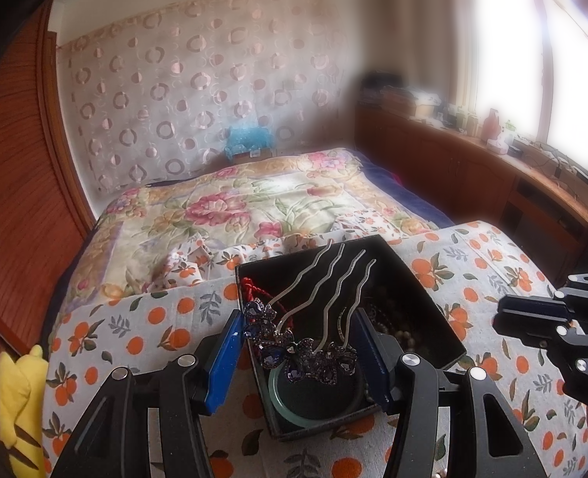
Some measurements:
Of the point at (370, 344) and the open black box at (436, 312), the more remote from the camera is the open black box at (436, 312).
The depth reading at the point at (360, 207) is 877 mm.
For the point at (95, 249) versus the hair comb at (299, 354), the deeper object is the point at (95, 249).
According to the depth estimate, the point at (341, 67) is 1612 mm from the camera.
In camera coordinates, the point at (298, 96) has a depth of 1690 mm.
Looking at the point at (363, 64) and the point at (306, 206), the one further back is the point at (363, 64).
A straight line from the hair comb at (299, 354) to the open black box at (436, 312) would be 100 mm long.
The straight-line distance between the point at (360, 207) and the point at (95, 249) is 1051 mm.
